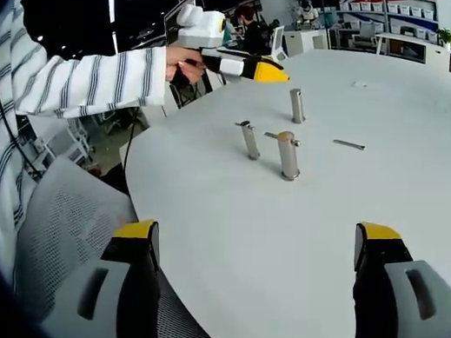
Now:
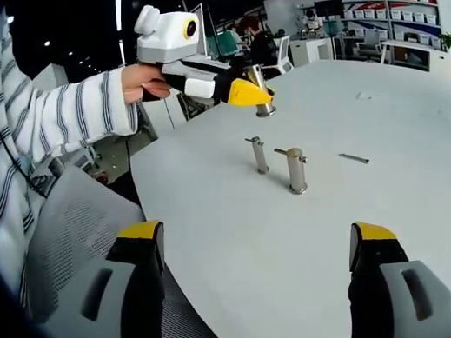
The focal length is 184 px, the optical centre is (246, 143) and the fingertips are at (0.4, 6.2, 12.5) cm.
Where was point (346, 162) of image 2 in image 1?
[341, 148]
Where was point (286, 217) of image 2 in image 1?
[278, 205]
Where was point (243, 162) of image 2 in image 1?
[234, 148]
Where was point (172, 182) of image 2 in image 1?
[163, 170]
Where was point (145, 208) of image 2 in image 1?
[134, 199]
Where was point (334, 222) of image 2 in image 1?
[329, 211]
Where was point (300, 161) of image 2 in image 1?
[292, 144]
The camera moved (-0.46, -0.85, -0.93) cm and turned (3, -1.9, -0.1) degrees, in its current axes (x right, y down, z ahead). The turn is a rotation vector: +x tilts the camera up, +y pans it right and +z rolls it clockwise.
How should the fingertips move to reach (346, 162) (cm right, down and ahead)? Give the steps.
In image 1: (341, 148)
Lens distortion: too large to triangulate
Estimated depth: about 26.2 cm
Right of the camera: about 15.8 cm
Down from the camera: about 3.0 cm
From the fingertips = (right, down, depth) - fingertips = (15.8, 3.0, 26.2) - (0.4, 6.2, 12.5) = (15.4, -3.2, 13.7) cm
Between the fingers? no
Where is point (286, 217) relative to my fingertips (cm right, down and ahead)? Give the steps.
In image 1: (278, 205)
Lens distortion: small
Without the rotation = (278, 205) rotated by (-3, 1.9, 0.1) degrees = (285, 216)
Shift in x = 285 - 286 = -1 px, too small to triangulate
Estimated depth: about 21.4 cm
Right of the camera: about 4.9 cm
Down from the camera: about 9.3 cm
From the fingertips = (right, down, depth) - fingertips = (4.9, 9.3, 21.4) - (0.4, 6.2, 12.5) = (4.5, 3.1, 8.9) cm
Between the fingers? no
